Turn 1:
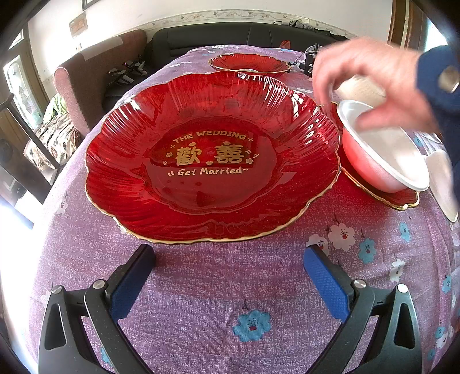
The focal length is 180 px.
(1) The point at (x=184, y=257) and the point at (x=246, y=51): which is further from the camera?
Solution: the point at (x=246, y=51)
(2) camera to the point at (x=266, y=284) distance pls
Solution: 10.1 cm
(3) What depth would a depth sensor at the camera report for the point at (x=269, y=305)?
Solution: 9.3 cm
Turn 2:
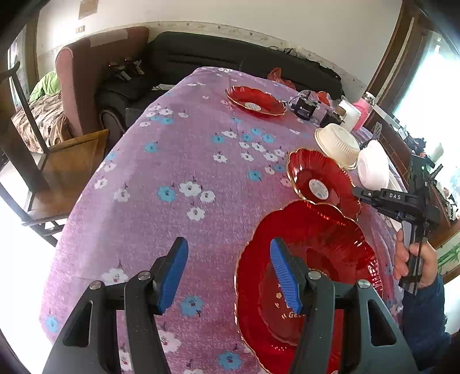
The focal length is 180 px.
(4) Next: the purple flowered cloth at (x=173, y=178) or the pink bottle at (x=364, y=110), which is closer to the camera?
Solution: the purple flowered cloth
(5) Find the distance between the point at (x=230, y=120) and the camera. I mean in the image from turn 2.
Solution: 34.5 cm
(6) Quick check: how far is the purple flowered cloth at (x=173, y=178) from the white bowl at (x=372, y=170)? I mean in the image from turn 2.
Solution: 39.3 cm
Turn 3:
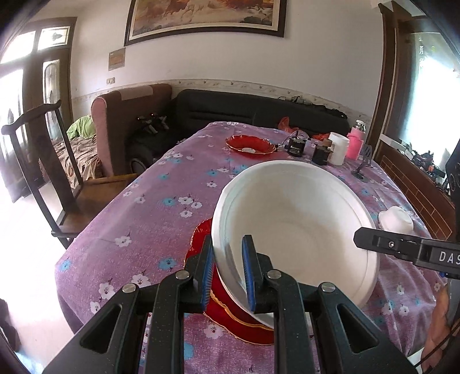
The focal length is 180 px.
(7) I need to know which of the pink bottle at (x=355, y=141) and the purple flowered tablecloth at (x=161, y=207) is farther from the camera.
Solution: the pink bottle
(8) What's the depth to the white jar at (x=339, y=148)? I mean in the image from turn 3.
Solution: 53.8 cm
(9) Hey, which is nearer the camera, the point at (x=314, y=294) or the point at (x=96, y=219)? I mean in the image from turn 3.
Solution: the point at (x=314, y=294)
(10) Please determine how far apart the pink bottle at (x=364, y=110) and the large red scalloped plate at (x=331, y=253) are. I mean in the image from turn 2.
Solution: 65.8 cm
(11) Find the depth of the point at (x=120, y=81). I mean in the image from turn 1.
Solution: 84.9 cm
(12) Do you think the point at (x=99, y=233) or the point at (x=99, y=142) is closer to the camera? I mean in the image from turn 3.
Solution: the point at (x=99, y=233)
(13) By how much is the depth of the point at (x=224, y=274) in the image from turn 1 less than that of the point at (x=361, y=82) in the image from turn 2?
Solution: 115.7 cm
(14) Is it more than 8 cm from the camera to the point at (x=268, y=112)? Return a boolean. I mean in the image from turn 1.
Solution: true
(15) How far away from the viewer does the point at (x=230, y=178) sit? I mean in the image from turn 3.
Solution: 41.5 cm
